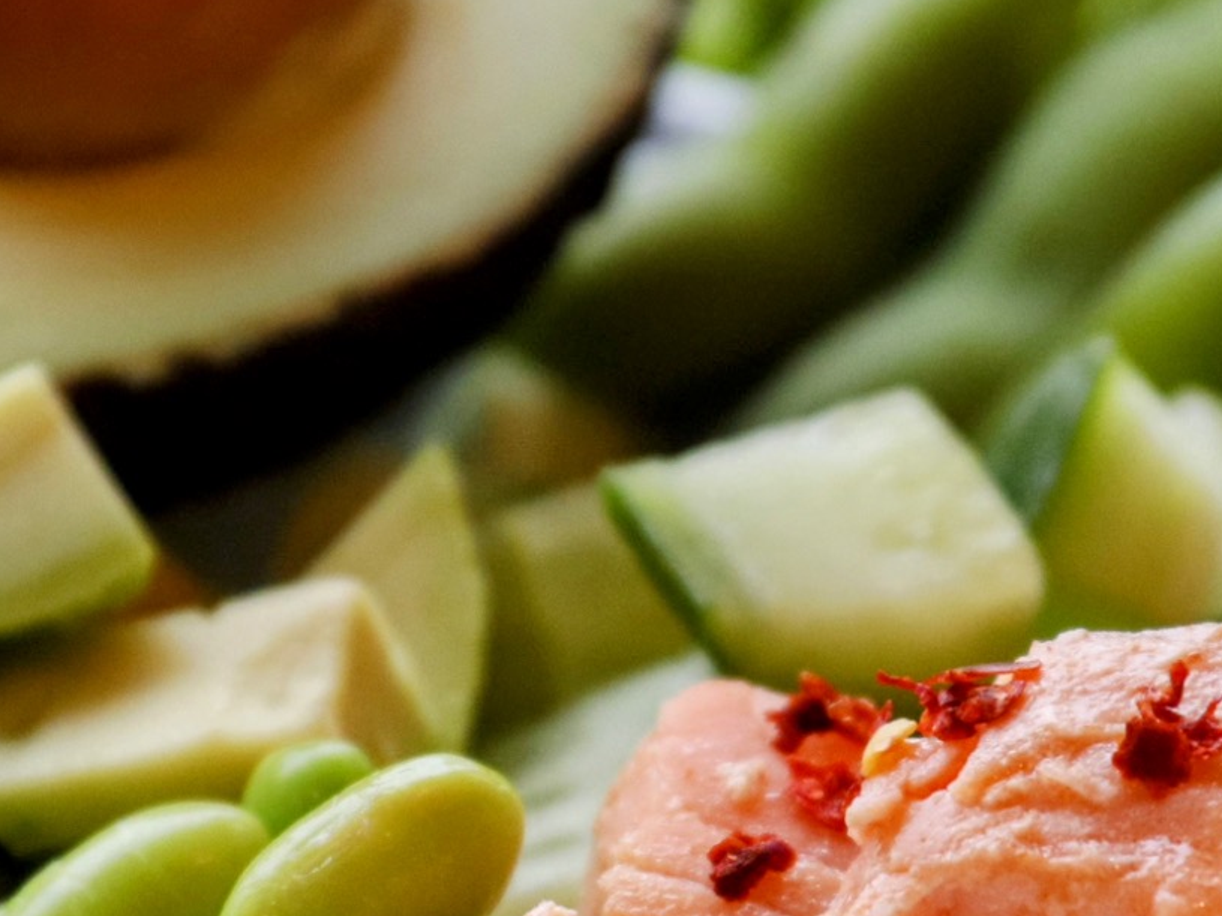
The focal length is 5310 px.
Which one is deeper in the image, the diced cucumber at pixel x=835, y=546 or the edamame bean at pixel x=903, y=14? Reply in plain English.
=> Of the edamame bean at pixel x=903, y=14 and the diced cucumber at pixel x=835, y=546, the one with the larger depth is the edamame bean.
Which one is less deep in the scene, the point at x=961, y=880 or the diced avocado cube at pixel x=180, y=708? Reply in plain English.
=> In this photo, of the point at x=961, y=880 and the diced avocado cube at pixel x=180, y=708, the one closer to the camera is the point at x=961, y=880.
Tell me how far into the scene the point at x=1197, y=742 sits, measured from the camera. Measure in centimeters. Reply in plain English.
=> The distance from the camera to the point at x=1197, y=742 is 24.9 centimeters.
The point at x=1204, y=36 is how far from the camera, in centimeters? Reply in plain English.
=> The point at x=1204, y=36 appears at a camera distance of 35.7 centimeters.
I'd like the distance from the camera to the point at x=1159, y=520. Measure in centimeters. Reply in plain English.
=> The point at x=1159, y=520 has a depth from the camera of 30.5 centimeters.
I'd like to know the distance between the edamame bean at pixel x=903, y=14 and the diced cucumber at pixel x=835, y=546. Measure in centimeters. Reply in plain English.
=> In the real scene, the edamame bean at pixel x=903, y=14 and the diced cucumber at pixel x=835, y=546 are separated by 7.6 centimeters, point to point.
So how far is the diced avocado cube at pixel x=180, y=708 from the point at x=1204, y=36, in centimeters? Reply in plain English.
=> The diced avocado cube at pixel x=180, y=708 and the point at x=1204, y=36 are 10.2 centimeters apart.
